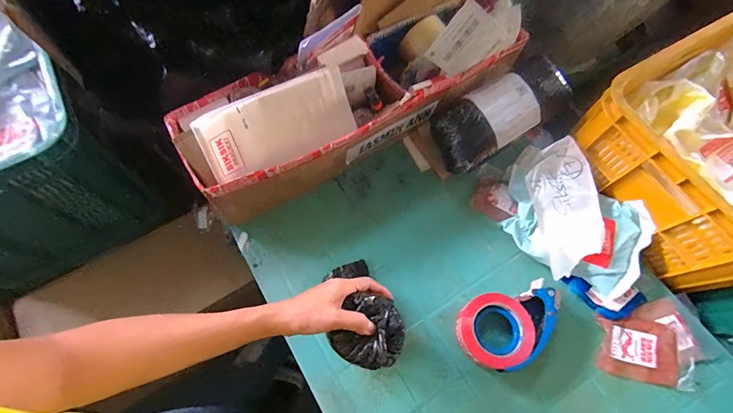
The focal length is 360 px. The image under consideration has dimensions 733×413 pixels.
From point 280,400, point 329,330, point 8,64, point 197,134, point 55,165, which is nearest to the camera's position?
point 329,330

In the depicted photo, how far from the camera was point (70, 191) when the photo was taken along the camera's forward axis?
0.593m

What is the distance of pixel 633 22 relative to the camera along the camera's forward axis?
1110 millimetres

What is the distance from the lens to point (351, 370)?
1.880 feet

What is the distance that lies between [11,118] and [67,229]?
19.8cm

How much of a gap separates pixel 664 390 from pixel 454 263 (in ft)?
1.195

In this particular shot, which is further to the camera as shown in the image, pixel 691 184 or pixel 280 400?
pixel 280 400

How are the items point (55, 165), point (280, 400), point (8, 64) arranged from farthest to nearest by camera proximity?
point (280, 400)
point (8, 64)
point (55, 165)

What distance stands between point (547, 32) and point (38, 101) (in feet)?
4.174

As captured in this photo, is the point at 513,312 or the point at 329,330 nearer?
the point at 329,330

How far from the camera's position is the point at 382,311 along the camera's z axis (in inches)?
17.66

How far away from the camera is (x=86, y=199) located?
0.624m

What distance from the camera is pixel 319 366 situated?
0.568 m

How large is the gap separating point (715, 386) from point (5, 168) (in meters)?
1.086

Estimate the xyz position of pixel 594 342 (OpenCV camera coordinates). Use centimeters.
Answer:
(37.4, 22.3, 58.7)

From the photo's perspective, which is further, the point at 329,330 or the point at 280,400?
the point at 280,400

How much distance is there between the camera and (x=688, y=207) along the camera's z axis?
1.736 ft

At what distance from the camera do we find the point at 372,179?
70.5cm

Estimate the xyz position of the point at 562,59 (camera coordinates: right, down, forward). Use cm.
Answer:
(62.6, -46.7, 114.1)

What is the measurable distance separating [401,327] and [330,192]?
32.1 cm

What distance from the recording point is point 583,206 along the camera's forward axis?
2.025 feet

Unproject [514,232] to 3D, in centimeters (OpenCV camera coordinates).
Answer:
(26.7, 4.6, 64.7)

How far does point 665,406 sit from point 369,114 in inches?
25.81
